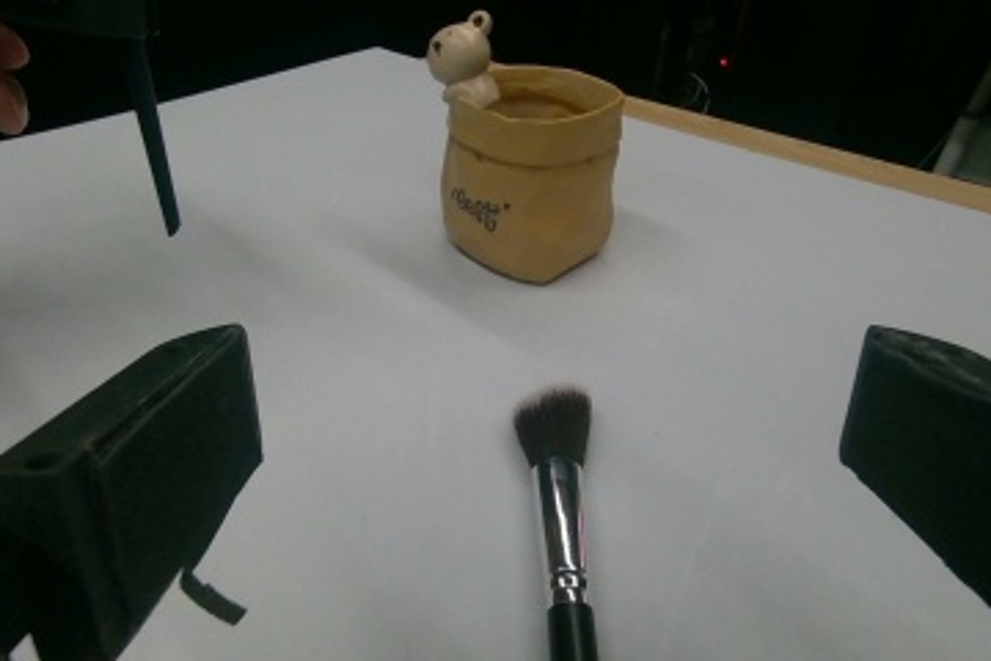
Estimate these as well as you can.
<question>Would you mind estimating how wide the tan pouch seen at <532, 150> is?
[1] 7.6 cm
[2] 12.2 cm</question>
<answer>1</answer>
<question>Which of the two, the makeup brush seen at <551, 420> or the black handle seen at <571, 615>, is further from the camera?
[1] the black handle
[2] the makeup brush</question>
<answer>2</answer>
